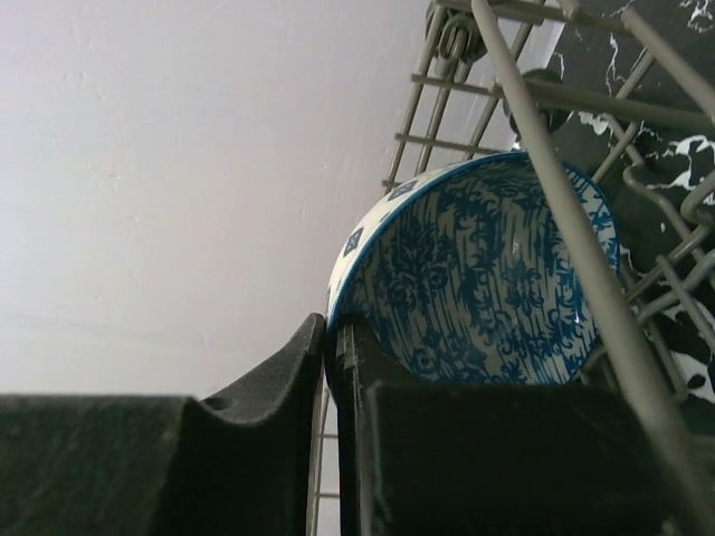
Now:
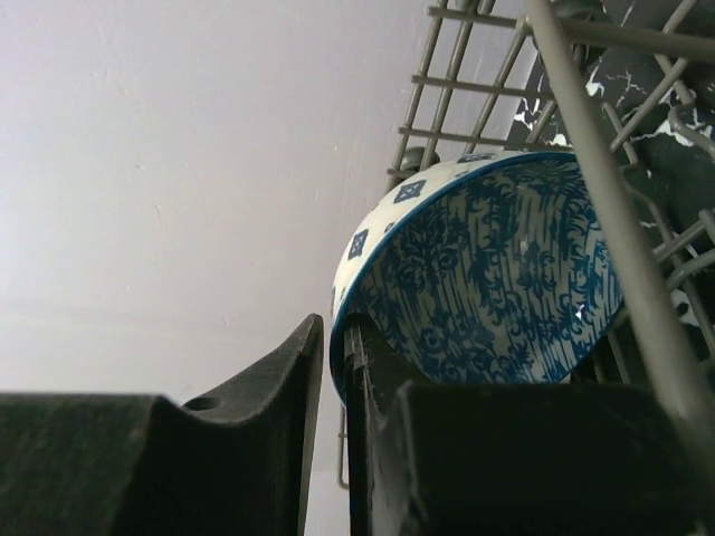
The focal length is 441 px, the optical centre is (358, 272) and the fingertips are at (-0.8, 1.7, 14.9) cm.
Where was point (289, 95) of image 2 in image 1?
[280, 109]
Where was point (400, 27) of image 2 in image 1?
[399, 46]
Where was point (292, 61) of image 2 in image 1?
[284, 74]
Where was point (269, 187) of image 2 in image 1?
[255, 202]
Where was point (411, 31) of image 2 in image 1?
[411, 50]
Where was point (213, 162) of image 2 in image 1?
[196, 174]
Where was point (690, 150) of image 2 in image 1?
out of view
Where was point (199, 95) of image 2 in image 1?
[184, 104]
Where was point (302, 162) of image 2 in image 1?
[289, 179]
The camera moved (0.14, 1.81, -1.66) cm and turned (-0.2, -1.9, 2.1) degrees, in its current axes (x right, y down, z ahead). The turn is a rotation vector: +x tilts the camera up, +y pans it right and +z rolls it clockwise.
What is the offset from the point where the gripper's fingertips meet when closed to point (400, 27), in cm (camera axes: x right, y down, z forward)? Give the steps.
Match in image 1: (399, 46)
Lens distortion: small
With the camera's turn undone = (399, 46) rotated by (0.2, 1.9, -2.1) degrees = (405, 42)
Disparity in y = 42 − 27 = 15 px
Pixels from centre = 42 − 272 = -230 px
Depth = (focal length × move down − pixels from centre × move ahead) / disparity = (441 × 1.81 − (-230) × (-1.66)) / 15 = (798.21 − 381.8) / 15 = 416.41 / 15 = 27.8 cm
Right of the camera = (x − centre x) × depth / focal length = (400 − 358) × 27.8 / 441 = 2.6 cm
Down from the camera = (y − centre y) × depth / focal length = (27 − 272) × 27.8 / 441 = -15.4 cm
From the fingertips = (right, down, depth) − fingertips = (2.6, -15.4, 27.8) − (-0.8, 1.7, 14.9) = (3.4, -17.1, 12.9) cm
Between the fingers? no
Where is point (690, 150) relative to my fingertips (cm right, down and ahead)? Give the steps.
Match in image 1: out of view, so can't triangulate
Estimated depth ≈ 15.5 cm
Right of the camera ≈ 11.9 cm
Down from the camera ≈ -4.4 cm
From the fingertips = (right, down, depth) − fingertips = (11.9, -4.4, 15.5) − (-0.8, 1.7, 14.9) = (12.7, -6.1, 0.6) cm
Between the fingers? no
